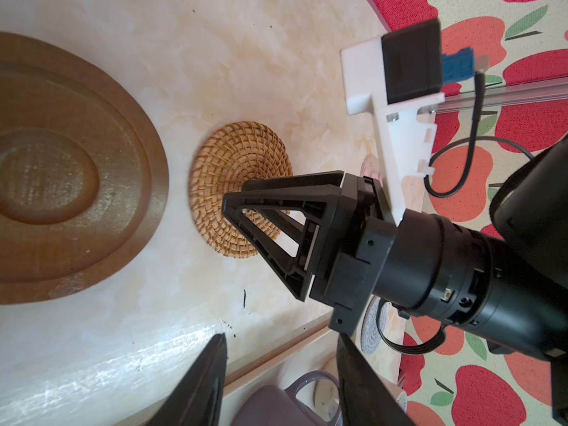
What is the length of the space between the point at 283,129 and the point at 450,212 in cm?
62.6

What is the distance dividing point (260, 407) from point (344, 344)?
0.196 meters

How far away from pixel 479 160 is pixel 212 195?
0.711 metres

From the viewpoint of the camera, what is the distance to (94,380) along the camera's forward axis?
14.2 cm

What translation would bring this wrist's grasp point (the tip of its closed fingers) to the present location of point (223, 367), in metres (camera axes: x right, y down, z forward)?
(-0.021, 0.005, -0.005)

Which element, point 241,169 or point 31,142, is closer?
point 31,142

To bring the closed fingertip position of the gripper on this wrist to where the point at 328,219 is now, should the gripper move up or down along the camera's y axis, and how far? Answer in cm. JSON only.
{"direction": "up", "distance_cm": 4.6}

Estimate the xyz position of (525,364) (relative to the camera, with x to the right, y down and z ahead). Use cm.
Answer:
(54.5, 32.0, 55.2)

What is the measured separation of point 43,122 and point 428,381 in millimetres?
907

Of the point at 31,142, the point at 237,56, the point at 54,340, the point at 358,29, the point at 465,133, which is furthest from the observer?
the point at 465,133

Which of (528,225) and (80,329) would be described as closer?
(528,225)

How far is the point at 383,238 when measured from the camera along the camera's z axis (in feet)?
0.353

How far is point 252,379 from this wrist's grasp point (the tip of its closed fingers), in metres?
0.162

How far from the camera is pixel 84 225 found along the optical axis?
12.2cm

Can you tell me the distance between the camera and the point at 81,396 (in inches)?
5.46

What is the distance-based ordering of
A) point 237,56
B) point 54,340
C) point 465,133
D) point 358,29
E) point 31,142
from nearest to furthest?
point 31,142 → point 54,340 → point 237,56 → point 358,29 → point 465,133

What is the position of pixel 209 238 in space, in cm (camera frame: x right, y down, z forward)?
(-5.7, 1.8, 18.2)

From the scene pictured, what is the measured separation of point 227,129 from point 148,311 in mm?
132

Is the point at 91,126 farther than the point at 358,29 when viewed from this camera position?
No

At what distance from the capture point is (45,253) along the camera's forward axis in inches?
4.42

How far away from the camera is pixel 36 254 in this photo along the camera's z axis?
110mm

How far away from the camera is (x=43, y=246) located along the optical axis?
0.112 meters

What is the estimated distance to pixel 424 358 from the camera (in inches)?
27.06

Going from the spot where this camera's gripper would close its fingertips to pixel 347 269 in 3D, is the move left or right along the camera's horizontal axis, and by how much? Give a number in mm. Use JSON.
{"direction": "right", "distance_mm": 33}

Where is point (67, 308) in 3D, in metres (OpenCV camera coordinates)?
(-0.117, 0.048, 0.128)

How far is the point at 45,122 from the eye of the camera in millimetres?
107

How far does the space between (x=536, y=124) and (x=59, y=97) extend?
32.17 inches
